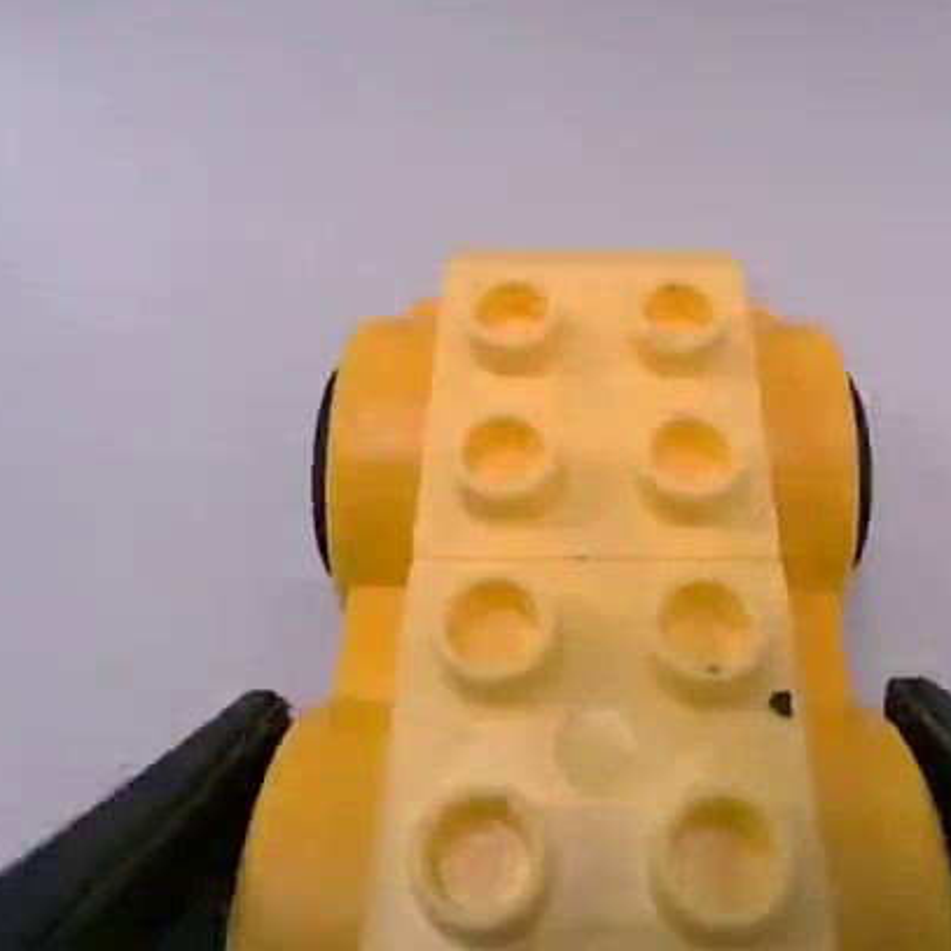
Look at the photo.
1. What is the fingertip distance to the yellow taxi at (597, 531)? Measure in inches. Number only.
1.2
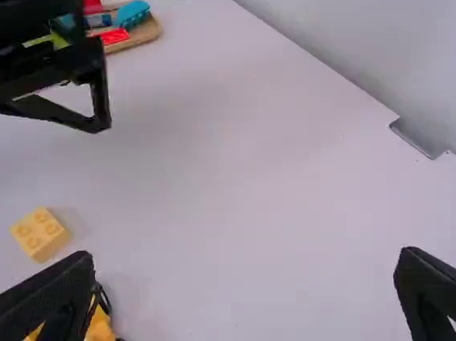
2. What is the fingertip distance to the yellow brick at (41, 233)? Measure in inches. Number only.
9.6
